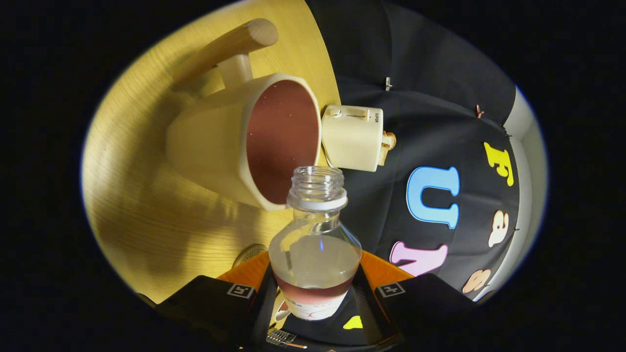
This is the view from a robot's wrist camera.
Query: Find how much deeper the small cream box at (352, 137) is than the surface at (273, 223) in this image. No need to be exact.
Result: 0.10 m
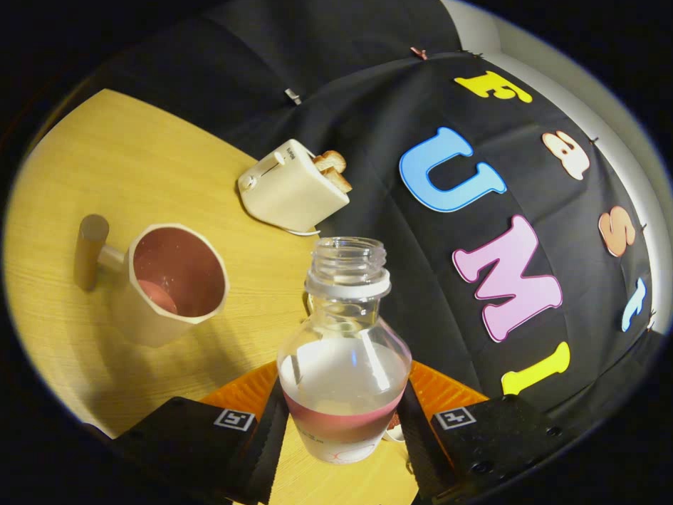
Query: Find how much deeper the cup at (173, 281) is than the bottle at (344, 360) in this image. No need to be exact.
Result: 0.09 m
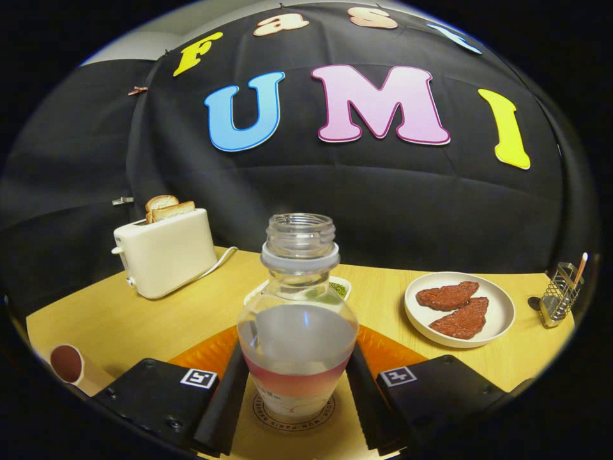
Query: Find how much deeper the desk at (141, 319) is than the orange mat at (390, 348) in this image. No need to be exact.
Result: 0.16 m
